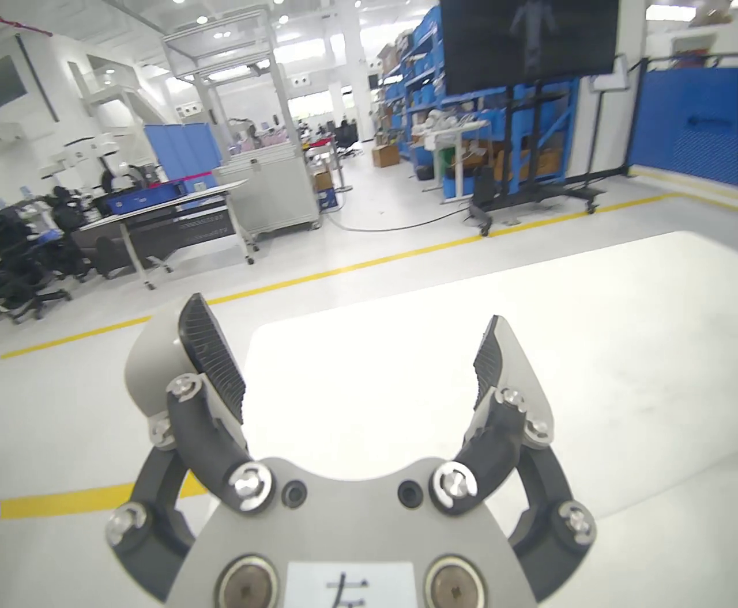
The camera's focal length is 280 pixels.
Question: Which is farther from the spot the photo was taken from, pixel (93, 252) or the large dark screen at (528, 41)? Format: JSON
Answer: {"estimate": "pixel (93, 252)"}

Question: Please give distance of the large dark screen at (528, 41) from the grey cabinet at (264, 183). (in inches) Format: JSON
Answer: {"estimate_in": 105.7}

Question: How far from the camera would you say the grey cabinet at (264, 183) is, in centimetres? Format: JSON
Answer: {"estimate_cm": 313.5}

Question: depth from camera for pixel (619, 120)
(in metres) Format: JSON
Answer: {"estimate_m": 2.527}

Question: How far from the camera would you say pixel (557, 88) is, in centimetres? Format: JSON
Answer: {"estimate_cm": 236.9}

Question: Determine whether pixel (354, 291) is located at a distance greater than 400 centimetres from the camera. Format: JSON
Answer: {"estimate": false}

